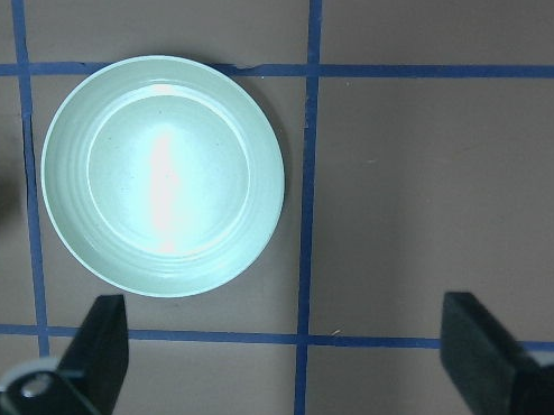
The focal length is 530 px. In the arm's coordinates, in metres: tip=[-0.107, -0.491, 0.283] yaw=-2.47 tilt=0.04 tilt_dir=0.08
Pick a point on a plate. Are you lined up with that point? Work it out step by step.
Plate: pixel (163, 166)
Going straight down, the gripper lands at: (277, 163)
Error right in the picture ≈ -0.095 m
Error up in the picture ≈ -0.004 m
Picture right, in the arm's axes = (cos(yaw), sin(yaw)) = (cos(-2.47), sin(-2.47)) = (-0.783, -0.622)
Picture up, in the arm's axes = (-sin(yaw), cos(yaw)) = (0.622, -0.783)
Move = error right × picture right + error up × picture up = -0.095 × (-0.783, -0.622) + (-0.004) × (0.622, -0.783) = (0.072, 0.062) m
Goal = tip + move = (-0.107, -0.491) + (0.072, 0.062) = (-0.035, -0.429) m
Distance to move = √(0.072² + 0.062²) = 0.095 m
Lined up (within 0.02 m)? 0.095 ≥ 0.02, so no
